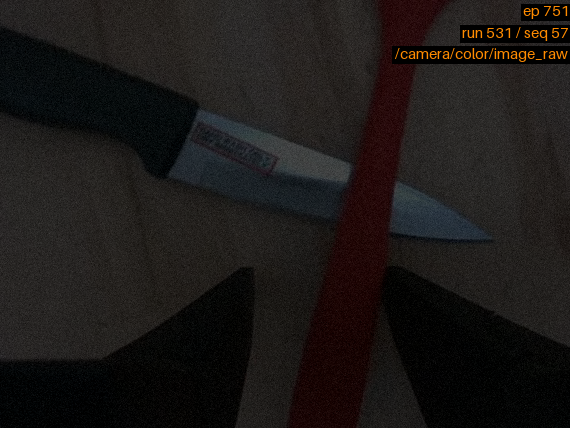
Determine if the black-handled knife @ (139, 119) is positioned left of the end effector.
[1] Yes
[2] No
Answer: 1
